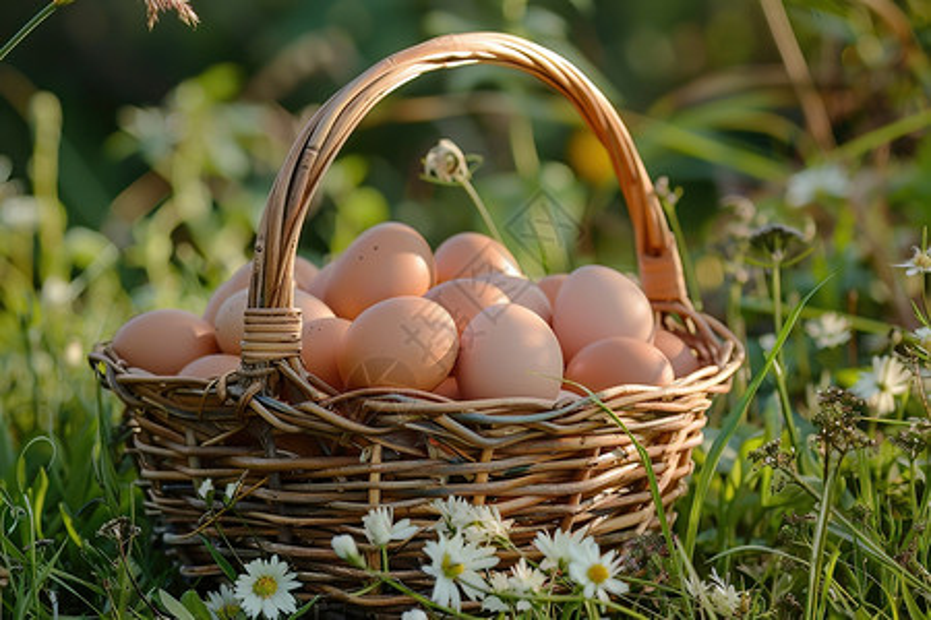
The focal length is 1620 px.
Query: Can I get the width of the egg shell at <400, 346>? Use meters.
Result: About 0.040 meters
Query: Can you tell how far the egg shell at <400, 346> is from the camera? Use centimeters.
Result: About 71.0 centimeters
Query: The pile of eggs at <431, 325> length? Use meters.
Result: About 0.270 meters
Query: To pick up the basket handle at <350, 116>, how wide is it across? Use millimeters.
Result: About 161 millimeters
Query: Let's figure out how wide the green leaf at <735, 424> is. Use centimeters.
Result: About 0.7 centimeters
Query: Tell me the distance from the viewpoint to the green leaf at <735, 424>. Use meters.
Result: About 0.720 meters
